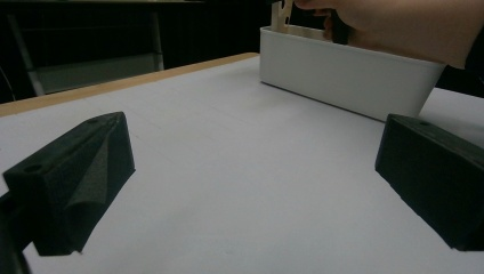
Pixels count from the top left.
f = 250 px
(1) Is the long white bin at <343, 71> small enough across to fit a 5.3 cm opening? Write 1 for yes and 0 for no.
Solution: 0
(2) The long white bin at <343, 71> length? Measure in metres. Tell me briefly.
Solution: From one end to the other, the long white bin at <343, 71> is roughly 0.258 m.
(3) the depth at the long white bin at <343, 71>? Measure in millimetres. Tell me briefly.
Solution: The long white bin at <343, 71> has a depth from the camera of 363 mm.
